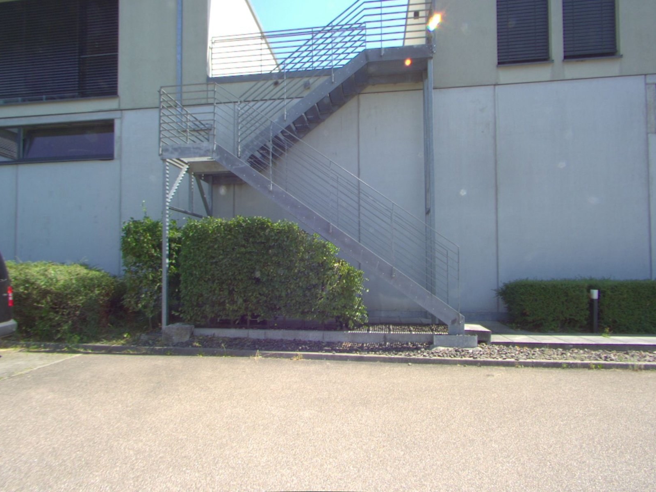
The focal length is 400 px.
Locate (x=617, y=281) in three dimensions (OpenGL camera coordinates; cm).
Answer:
(565, -68, -810)

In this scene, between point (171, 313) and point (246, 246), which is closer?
point (246, 246)

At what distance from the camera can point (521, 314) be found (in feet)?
24.6

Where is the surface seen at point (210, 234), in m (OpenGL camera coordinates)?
(-2.00, 0.18, -6.81)

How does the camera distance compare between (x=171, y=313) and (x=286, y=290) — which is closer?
(x=286, y=290)

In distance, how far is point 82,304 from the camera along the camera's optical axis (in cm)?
693

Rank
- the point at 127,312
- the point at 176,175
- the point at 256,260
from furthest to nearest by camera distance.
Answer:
the point at 176,175 > the point at 127,312 > the point at 256,260

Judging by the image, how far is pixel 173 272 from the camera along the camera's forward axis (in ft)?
24.3

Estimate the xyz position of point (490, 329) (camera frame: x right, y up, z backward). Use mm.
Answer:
(3019, -1503, -7619)

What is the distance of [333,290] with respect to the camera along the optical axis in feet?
21.9

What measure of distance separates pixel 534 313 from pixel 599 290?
119cm

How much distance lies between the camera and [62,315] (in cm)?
683

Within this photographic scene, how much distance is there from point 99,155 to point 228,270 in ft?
18.7

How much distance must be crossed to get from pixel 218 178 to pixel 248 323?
11.8 ft

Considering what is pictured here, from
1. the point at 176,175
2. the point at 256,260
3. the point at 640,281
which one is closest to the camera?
the point at 256,260

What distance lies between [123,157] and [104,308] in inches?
157

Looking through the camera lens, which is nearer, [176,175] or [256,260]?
[256,260]

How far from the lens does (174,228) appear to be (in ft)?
26.0

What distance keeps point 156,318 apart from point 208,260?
1755 mm

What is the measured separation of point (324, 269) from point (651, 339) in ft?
17.7

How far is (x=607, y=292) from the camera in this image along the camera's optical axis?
7193mm

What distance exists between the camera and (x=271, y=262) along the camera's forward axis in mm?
6694

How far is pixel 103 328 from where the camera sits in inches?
283
